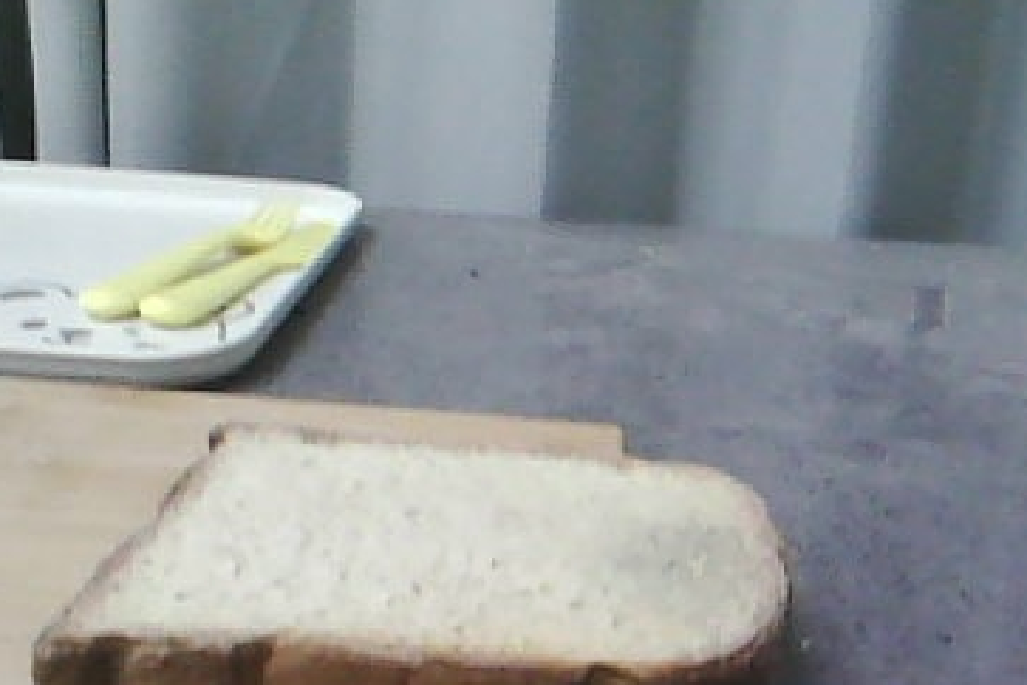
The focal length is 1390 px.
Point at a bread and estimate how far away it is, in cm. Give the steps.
Position in the image: (425, 595)
Endpoints: (99, 571), (785, 613)
Apparent size = sqrt((785 - 99)^2 + (613 - 571)^2) = 687 px
Physical size: about 13.6 cm
Distance from the camera = focal length * physical size / apparent size = 1390 * 13.6 / 687 = 27.5 cm
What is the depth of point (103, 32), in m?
0.701
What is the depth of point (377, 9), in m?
0.729
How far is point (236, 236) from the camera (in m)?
0.605
